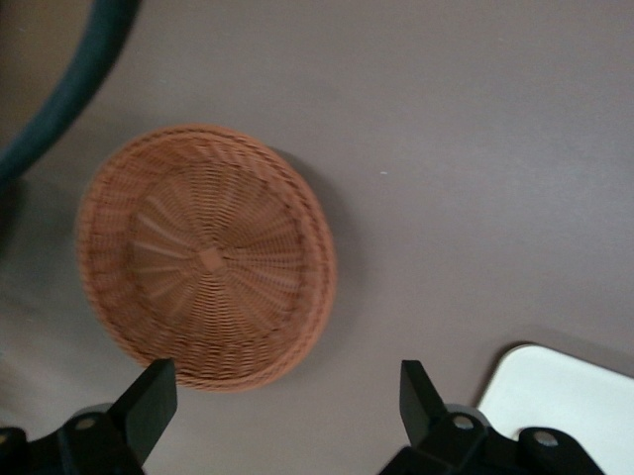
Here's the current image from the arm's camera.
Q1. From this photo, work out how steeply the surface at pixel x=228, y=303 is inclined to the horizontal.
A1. 4 deg.

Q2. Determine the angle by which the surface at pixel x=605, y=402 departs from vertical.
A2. 89 deg.

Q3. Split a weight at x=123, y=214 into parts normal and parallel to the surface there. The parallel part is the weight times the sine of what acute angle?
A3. 56 deg.

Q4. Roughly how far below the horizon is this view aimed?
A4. 75 deg.

